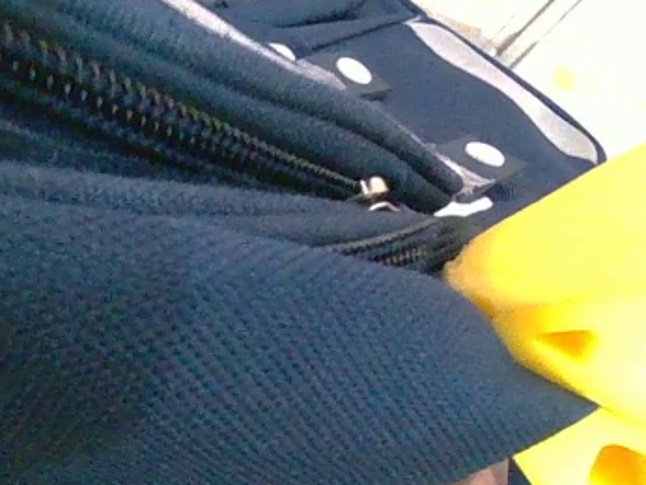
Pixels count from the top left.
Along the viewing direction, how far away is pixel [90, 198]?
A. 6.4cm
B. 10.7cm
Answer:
A
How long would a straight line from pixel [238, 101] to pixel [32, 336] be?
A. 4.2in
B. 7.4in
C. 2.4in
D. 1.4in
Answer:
D
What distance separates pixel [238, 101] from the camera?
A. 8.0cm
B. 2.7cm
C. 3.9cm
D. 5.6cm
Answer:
A
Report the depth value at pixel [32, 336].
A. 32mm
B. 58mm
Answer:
B
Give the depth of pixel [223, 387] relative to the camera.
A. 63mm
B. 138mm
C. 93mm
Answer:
A
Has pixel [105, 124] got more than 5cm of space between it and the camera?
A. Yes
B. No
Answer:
A
